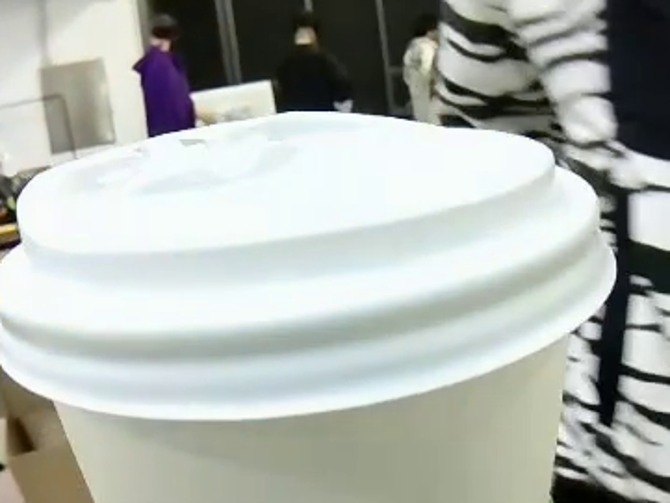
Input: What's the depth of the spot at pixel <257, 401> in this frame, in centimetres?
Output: Approx. 5.9 centimetres
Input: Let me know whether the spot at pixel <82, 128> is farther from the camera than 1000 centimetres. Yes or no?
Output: No
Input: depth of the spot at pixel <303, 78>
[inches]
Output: Approx. 172.7 inches
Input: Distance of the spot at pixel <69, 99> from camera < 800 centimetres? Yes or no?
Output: Yes
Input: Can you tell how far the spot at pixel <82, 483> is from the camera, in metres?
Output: Approx. 0.551 metres
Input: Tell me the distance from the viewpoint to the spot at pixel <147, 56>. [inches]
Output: Approx. 169.4 inches
